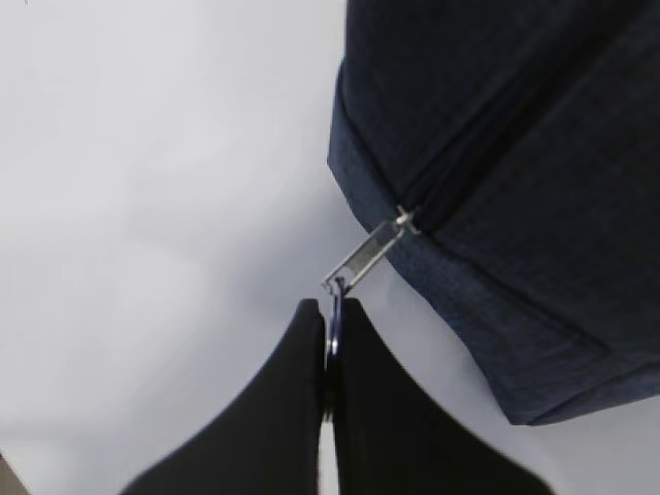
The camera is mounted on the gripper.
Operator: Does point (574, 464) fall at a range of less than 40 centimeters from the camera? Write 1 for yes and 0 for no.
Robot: 1
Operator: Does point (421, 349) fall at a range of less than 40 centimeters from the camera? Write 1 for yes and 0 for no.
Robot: 1
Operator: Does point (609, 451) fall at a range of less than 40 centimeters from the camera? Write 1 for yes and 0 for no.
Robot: 1
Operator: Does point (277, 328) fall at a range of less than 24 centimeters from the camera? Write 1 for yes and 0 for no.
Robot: 1
